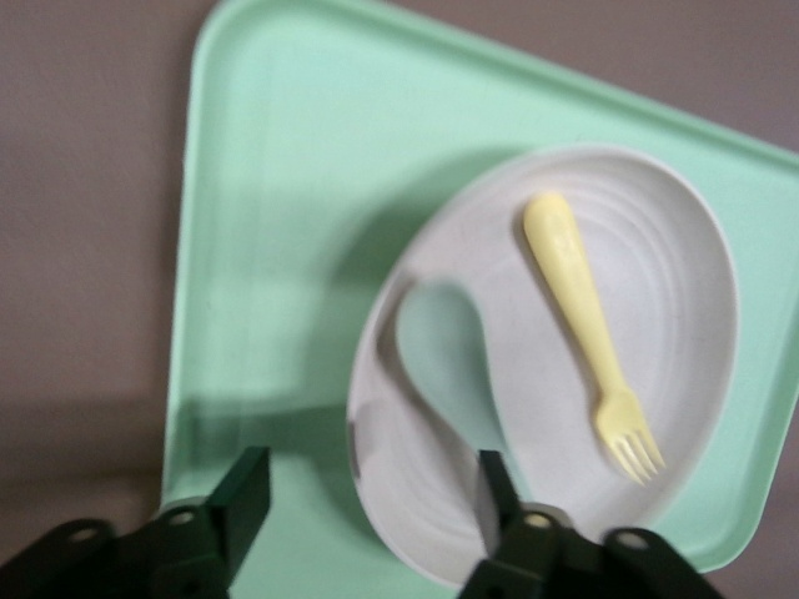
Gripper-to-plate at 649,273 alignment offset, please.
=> 13.0 centimetres right, 7.1 centimetres up
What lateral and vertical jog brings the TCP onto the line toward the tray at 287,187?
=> 2.9 centimetres left, 10.1 centimetres up
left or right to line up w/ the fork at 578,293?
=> Right
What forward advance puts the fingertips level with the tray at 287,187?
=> 0.7 centimetres
